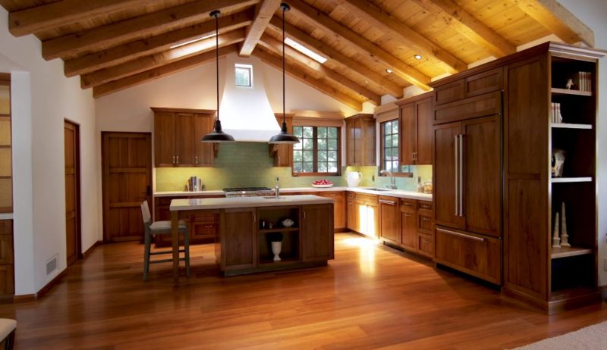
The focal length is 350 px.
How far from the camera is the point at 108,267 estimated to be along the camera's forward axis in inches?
193

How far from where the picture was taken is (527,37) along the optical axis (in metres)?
4.09

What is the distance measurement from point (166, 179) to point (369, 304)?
4765mm

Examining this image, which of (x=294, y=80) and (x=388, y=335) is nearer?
(x=388, y=335)

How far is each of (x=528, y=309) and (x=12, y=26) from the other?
5.52 m

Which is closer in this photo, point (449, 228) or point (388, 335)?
point (388, 335)

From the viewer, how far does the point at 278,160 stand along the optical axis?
23.4ft

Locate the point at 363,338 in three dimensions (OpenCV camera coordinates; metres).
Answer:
(0.48, 1.31, 2.82)

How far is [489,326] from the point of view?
300 centimetres

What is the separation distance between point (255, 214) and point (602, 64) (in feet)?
13.5

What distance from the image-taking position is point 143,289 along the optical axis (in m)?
3.98

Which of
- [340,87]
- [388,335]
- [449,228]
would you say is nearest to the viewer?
[388,335]

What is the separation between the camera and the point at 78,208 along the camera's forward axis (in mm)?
5430

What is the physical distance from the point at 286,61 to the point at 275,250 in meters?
4.23

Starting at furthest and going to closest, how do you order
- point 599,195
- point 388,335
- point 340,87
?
point 340,87 → point 599,195 → point 388,335

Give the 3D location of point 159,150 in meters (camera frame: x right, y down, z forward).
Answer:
(-2.62, -0.45, 6.39)

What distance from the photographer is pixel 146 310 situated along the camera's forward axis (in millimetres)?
3406

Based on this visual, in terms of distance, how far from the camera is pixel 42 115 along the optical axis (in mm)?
3990

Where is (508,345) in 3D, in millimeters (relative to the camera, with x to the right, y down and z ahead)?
(1571, 1304, 2686)

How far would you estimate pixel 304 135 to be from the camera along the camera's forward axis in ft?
25.2

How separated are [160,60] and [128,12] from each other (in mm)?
1679

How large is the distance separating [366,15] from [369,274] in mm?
3349
